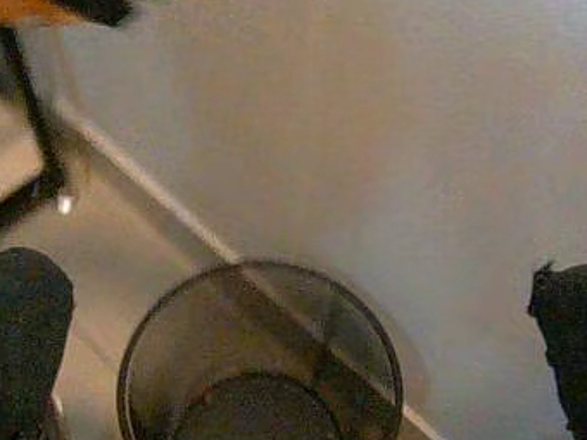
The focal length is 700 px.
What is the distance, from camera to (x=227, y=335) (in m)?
0.813

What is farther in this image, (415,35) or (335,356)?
(335,356)

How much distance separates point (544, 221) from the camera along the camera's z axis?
449 millimetres

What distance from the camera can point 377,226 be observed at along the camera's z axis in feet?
1.947

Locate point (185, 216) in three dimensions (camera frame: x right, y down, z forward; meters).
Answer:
(-0.136, -0.003, 0.869)

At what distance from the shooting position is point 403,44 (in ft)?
1.437

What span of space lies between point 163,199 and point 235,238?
4.79 inches

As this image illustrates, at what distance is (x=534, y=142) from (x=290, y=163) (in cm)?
25.8

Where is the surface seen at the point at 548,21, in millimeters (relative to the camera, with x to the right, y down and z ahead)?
(128, -100, 358)

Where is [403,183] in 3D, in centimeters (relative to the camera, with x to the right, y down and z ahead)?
(8.2, -2.7, 53.0)

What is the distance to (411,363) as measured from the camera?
28.08 inches

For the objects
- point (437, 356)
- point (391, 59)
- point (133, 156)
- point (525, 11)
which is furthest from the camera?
point (133, 156)

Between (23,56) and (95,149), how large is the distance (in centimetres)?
14.9

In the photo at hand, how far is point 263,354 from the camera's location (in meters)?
0.830

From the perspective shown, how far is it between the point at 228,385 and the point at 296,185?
30.0cm

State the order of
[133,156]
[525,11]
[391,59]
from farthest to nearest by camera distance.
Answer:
[133,156] > [391,59] > [525,11]

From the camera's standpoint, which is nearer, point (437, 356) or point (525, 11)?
point (525, 11)

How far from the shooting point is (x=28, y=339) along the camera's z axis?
0.082 metres

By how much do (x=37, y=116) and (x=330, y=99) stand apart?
53.2 cm

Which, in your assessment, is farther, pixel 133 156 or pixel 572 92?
pixel 133 156

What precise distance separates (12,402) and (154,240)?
84.6cm

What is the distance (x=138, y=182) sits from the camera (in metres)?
0.896

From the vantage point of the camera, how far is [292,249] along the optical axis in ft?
2.452
